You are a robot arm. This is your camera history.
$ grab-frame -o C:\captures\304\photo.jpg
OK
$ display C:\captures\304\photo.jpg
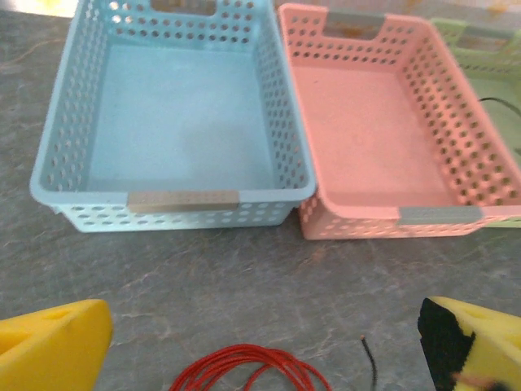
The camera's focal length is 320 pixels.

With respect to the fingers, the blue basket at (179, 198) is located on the left.
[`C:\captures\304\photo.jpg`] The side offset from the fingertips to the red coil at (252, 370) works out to 6 mm left.
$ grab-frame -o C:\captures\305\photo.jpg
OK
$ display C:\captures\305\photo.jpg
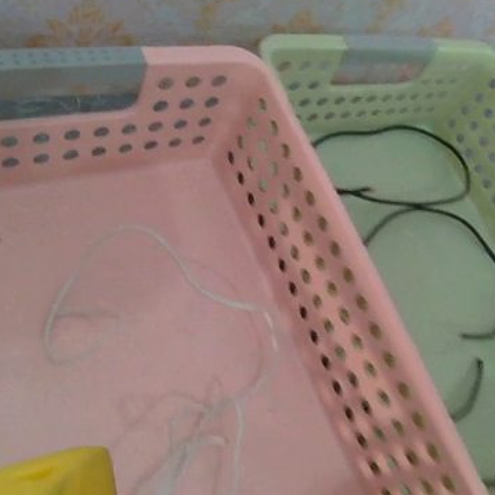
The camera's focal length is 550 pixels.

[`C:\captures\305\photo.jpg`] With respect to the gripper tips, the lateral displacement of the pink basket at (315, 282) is 7 mm right.
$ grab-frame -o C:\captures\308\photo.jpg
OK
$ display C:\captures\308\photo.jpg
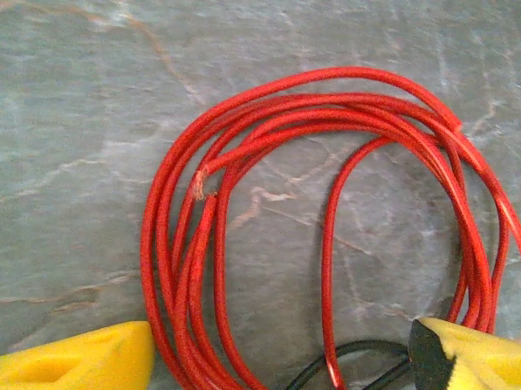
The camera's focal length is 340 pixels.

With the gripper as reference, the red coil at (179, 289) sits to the left.
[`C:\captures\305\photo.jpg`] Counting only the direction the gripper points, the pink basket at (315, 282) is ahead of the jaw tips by 185 mm.
